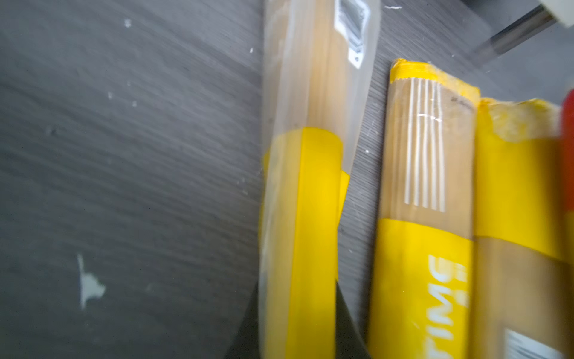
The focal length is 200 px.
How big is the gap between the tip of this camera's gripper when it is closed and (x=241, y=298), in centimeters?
2.7

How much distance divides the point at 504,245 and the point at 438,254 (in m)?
0.043

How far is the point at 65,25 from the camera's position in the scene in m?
0.087

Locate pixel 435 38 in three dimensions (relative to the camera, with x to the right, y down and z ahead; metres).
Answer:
(0.134, -0.118, 0.189)

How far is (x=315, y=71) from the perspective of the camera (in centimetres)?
9.2

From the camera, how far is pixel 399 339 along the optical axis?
0.102 m

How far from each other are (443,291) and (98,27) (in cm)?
20.7

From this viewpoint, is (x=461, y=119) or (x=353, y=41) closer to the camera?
(x=353, y=41)

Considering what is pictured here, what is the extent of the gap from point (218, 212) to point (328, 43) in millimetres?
93

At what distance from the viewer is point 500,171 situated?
0.423 feet

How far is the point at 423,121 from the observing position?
0.130 meters

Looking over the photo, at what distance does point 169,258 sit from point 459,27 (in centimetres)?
31.6

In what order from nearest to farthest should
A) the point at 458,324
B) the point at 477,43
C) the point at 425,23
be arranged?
1. the point at 458,324
2. the point at 425,23
3. the point at 477,43

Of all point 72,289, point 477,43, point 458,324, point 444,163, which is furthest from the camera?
point 477,43

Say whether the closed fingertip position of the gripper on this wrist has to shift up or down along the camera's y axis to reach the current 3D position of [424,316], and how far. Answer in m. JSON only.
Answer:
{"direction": "down", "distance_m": 0.018}

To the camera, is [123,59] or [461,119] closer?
[123,59]

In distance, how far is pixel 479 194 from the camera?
0.130 m

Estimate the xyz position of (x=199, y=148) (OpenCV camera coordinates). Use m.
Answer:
(-0.046, -0.011, 0.099)

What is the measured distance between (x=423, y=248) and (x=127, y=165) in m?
0.151

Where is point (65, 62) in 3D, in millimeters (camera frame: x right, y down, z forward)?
(-97, -44, 85)

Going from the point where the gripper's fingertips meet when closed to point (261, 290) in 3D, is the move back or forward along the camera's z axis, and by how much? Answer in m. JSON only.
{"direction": "back", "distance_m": 0.027}

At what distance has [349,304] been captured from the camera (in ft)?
0.272

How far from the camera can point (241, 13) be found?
11.8 cm

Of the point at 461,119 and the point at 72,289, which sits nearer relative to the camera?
the point at 72,289

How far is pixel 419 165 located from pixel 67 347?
180 mm

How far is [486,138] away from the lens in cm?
14.1

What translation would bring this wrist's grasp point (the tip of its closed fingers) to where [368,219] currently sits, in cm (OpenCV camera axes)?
(4.8, -2.3, 3.2)
